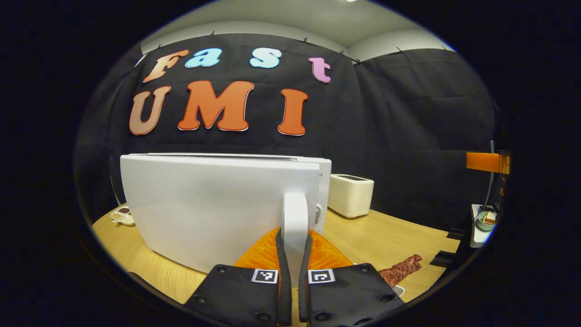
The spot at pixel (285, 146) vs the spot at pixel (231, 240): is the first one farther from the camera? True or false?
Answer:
True
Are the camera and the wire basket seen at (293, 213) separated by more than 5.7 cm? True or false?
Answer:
No wire basket visible
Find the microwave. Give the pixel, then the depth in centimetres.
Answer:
(217, 204), 13 cm
